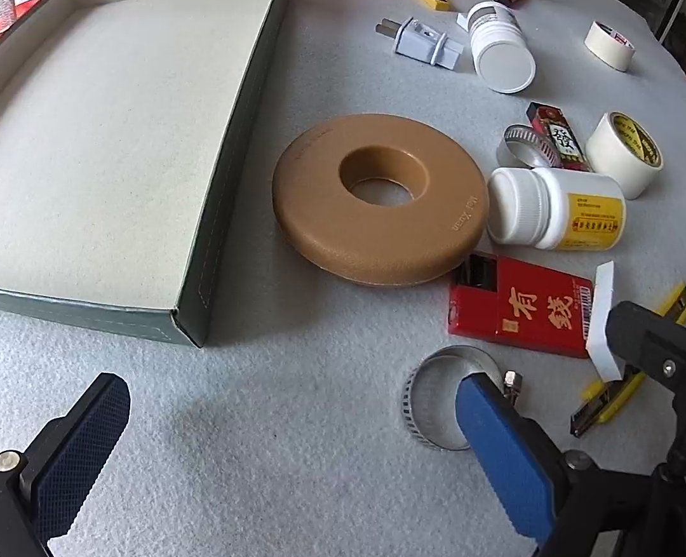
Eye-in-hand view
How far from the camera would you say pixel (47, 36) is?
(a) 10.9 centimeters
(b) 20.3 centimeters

b

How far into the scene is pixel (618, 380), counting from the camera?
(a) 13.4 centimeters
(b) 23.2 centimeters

a

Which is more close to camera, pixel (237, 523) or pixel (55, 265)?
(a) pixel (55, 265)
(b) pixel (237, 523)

b

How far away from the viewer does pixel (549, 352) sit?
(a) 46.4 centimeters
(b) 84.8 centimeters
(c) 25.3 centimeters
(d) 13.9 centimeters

d

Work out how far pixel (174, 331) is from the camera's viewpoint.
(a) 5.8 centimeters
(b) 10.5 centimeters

b

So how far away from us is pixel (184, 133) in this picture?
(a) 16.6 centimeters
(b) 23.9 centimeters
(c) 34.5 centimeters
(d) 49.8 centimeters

a

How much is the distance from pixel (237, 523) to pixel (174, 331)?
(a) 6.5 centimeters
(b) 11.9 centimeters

a

